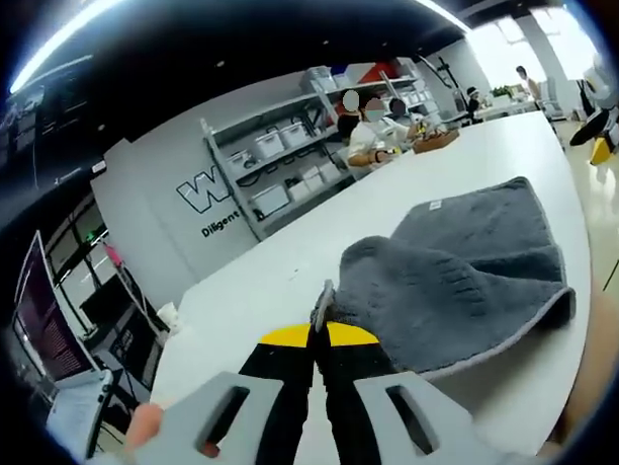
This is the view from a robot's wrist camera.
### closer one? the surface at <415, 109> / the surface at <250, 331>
the surface at <250, 331>

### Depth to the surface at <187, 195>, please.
about 2.3 meters

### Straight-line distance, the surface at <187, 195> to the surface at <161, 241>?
about 0.7 meters

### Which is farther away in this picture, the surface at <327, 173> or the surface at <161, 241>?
the surface at <327, 173>

